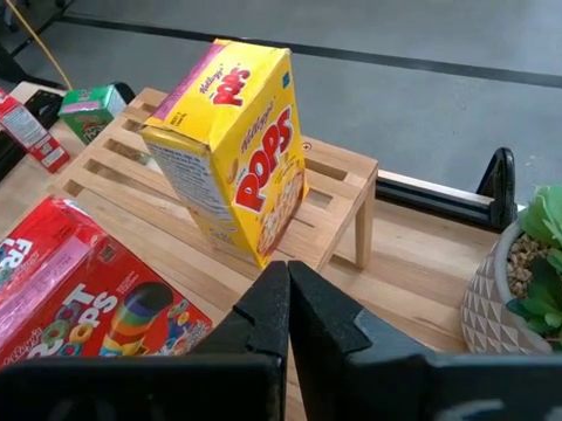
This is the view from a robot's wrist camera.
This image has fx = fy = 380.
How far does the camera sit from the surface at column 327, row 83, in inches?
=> 72.7
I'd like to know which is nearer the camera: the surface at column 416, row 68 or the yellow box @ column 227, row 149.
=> yellow box @ column 227, row 149
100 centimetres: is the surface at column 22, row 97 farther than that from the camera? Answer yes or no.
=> no
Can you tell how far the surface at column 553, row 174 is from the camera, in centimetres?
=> 138.4
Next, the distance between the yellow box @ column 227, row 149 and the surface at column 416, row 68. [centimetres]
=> 187.1
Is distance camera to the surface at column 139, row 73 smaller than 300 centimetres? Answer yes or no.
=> yes
